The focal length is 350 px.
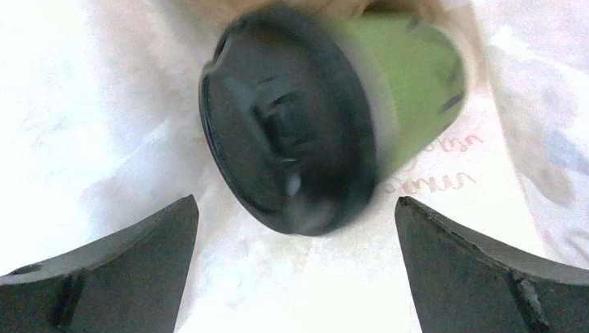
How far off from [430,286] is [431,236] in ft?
0.052

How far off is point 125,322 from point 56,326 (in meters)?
0.027

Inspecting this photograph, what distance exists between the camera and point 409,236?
13.1 cm

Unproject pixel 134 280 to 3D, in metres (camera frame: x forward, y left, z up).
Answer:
(0.093, 0.042, -0.030)

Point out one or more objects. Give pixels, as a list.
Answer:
- lidded green cup (339,99)
- paper bag (63,91)

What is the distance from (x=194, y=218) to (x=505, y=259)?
112 millimetres

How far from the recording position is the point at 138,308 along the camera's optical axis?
0.095 meters

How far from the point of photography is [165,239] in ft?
0.373

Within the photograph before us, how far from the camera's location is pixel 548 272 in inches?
2.76

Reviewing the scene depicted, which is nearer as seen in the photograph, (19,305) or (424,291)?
(19,305)

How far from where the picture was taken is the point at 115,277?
0.084m

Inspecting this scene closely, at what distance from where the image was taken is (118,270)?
0.085 meters

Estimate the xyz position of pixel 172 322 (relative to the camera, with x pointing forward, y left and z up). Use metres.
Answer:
(0.122, 0.042, -0.054)

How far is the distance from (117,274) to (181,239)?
0.044 meters

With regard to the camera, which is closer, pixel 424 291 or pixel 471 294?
pixel 471 294

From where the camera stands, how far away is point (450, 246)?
95mm

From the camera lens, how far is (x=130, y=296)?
0.091 m
